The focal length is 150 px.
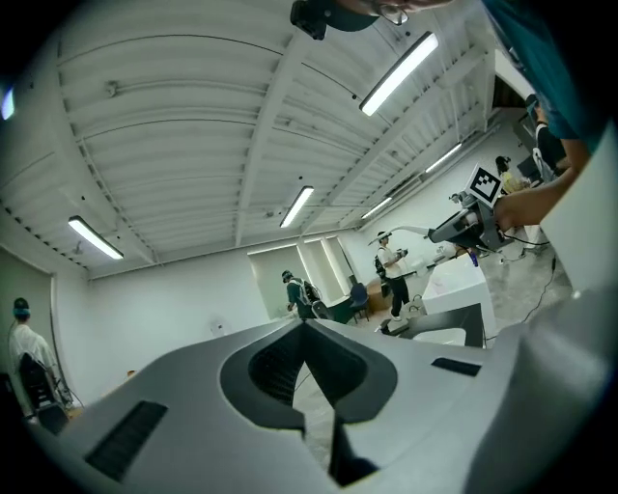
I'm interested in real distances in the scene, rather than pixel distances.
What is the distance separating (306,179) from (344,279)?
3.45 meters

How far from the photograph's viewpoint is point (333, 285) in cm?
452.6

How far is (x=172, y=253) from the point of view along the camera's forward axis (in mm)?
2381

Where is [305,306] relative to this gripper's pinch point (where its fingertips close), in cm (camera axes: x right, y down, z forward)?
(-4.7, 101.0, 237.7)

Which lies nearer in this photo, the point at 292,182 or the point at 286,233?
the point at 292,182

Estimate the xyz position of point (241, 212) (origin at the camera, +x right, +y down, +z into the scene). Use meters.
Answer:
(-1.047, -0.545, 2.168)

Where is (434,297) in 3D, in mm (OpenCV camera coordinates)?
(1379, 556, 1250)

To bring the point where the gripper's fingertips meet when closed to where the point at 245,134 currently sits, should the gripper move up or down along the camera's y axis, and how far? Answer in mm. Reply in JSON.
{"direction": "up", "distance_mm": 1235}

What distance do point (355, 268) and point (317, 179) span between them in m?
3.30

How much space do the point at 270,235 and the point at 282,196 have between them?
57.98 inches

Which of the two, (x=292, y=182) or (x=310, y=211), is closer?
(x=292, y=182)

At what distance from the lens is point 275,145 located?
1.52 metres

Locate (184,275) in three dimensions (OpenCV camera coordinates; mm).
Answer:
(-2584, 603, 2504)

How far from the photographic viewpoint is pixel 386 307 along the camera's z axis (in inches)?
120.09

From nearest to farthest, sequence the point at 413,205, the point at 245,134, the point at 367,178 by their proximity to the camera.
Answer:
1. the point at 245,134
2. the point at 367,178
3. the point at 413,205

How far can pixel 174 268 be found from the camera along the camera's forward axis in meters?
2.42

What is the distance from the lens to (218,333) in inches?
92.27

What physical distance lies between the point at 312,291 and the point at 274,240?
6.018 ft

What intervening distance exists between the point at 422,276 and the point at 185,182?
20.408 feet

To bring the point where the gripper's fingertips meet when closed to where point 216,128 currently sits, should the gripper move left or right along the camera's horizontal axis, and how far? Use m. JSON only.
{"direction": "left", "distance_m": 0.881}

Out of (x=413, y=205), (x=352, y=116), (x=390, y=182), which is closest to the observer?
(x=352, y=116)

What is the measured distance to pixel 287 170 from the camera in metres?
2.00

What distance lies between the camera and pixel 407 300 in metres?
2.32

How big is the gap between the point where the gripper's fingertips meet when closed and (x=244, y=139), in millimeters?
1817

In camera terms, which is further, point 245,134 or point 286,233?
point 286,233

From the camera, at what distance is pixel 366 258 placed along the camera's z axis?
5113 millimetres

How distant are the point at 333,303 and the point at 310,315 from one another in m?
1.50
